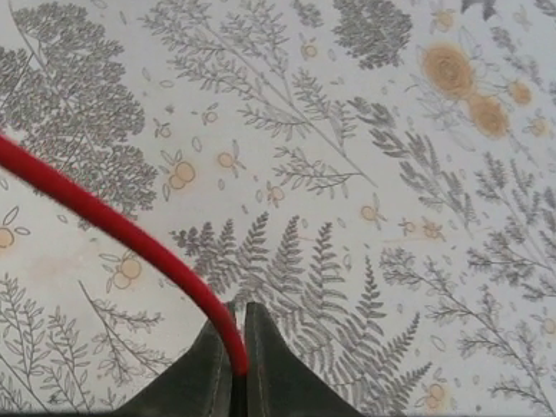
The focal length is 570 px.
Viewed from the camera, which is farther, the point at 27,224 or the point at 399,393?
the point at 399,393

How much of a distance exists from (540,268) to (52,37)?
1.050 feet

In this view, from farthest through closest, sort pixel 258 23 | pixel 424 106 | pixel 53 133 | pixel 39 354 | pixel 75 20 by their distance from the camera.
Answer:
pixel 424 106, pixel 258 23, pixel 75 20, pixel 53 133, pixel 39 354

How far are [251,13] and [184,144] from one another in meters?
0.101

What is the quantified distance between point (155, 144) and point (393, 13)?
0.637ft

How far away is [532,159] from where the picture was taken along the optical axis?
15.35 inches

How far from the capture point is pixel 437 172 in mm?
358

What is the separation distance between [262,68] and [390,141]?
3.53 inches

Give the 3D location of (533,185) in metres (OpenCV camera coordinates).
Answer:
(0.169, -0.015, 0.383)

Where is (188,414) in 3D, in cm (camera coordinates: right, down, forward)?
(-1.2, 2.8, 7.5)

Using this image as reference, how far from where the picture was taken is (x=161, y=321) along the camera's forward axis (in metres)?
0.269

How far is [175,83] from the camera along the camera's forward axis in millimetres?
315

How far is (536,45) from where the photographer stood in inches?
16.93

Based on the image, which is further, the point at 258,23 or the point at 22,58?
the point at 258,23

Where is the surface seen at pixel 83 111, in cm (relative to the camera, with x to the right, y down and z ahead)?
(-10.1, -5.1, 29.1)

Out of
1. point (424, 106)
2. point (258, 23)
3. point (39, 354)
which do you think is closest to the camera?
point (39, 354)

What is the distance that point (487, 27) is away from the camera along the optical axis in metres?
0.418

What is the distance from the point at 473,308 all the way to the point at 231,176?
0.162 m

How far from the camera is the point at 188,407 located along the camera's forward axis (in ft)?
0.257

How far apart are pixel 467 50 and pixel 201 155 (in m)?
0.214

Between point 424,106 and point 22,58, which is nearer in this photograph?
point 22,58

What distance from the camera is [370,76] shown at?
14.36 inches

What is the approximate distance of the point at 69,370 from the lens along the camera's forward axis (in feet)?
0.810
